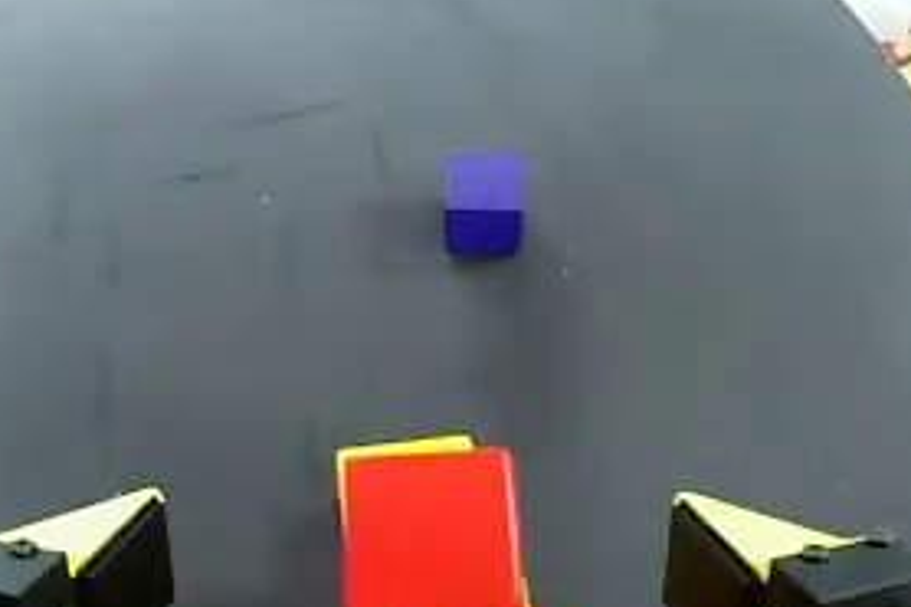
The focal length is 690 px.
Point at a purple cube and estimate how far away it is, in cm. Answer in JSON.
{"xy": [489, 178], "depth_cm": 27.6}
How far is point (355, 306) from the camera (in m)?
0.279
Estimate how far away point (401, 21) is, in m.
0.392
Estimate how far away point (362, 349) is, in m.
0.267
